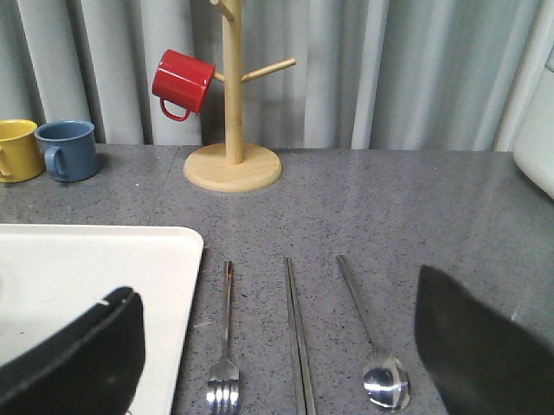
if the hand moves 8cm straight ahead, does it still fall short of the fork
Yes
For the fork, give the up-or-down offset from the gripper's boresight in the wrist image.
Target offset 18.0cm down.
